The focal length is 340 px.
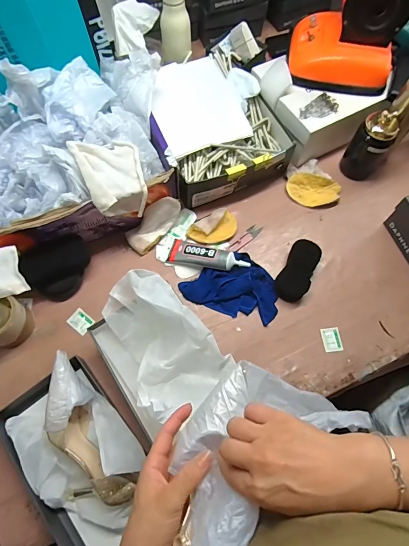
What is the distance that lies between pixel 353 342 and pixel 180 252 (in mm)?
377

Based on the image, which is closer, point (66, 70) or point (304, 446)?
point (304, 446)

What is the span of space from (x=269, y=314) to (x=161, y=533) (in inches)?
16.55

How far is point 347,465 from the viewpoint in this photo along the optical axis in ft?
0.913

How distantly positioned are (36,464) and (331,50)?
3.105 feet

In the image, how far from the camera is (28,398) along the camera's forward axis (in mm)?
592

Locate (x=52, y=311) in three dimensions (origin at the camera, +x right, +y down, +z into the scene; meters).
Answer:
(-0.298, 0.075, 0.669)

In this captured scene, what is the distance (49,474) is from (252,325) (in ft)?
1.366

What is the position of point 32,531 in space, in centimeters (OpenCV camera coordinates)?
(-27.1, 40.6, 53.6)

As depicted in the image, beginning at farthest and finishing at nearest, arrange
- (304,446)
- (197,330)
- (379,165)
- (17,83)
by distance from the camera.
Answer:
1. (379,165)
2. (17,83)
3. (197,330)
4. (304,446)

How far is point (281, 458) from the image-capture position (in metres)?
0.287

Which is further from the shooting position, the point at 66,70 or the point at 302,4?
the point at 302,4

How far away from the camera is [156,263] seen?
70.3 centimetres

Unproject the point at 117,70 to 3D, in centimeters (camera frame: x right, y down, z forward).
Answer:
(-17.7, -41.1, 69.3)

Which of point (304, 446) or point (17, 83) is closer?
point (304, 446)

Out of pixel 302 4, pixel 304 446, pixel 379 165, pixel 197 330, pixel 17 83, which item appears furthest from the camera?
pixel 302 4

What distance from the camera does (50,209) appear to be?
1.956 ft

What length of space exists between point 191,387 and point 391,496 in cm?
31.7

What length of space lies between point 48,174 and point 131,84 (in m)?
0.241

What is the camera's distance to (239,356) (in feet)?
2.110

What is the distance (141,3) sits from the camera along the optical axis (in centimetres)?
73.3

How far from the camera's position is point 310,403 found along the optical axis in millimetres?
467

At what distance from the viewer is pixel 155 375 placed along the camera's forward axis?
53.2 cm
